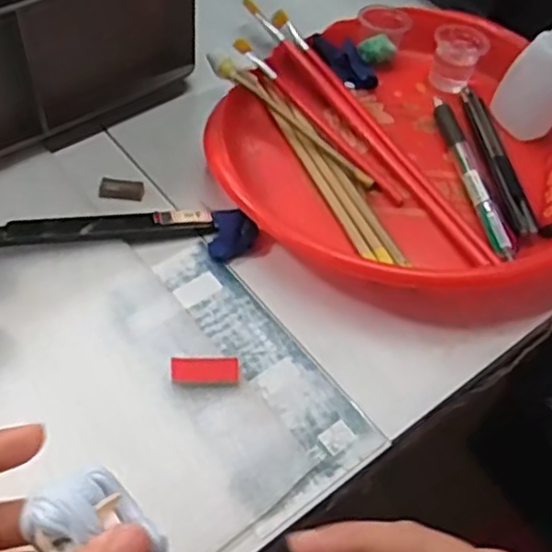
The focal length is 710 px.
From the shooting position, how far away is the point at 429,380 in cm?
38.0

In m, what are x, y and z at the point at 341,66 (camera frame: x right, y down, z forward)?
(0.046, -0.148, 0.497)

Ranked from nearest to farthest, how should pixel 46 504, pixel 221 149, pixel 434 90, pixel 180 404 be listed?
pixel 46 504 → pixel 180 404 → pixel 221 149 → pixel 434 90

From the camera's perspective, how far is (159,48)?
463 mm

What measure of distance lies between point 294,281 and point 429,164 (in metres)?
0.126

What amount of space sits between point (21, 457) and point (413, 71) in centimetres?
39.0

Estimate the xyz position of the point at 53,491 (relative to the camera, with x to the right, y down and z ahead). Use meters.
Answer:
(-0.070, 0.068, 0.222)

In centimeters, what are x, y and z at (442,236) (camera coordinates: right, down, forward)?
(10.0, -2.4, 43.0)

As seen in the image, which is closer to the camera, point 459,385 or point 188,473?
point 188,473

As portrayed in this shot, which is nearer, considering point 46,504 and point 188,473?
point 46,504

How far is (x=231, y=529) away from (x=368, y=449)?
0.255 feet

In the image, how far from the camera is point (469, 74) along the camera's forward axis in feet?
1.658

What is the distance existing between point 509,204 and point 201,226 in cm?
18.6

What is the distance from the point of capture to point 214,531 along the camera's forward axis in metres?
0.317

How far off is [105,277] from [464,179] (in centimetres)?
22.9

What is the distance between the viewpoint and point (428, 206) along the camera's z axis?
0.436 meters

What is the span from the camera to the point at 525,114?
0.480 metres

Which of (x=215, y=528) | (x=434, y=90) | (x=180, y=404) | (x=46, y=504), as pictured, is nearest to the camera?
(x=46, y=504)

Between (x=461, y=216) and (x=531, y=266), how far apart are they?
50 mm

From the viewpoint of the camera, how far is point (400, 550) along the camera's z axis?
24.3cm

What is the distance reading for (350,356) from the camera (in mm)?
377

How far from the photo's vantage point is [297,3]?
1.819 ft

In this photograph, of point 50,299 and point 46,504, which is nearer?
point 46,504
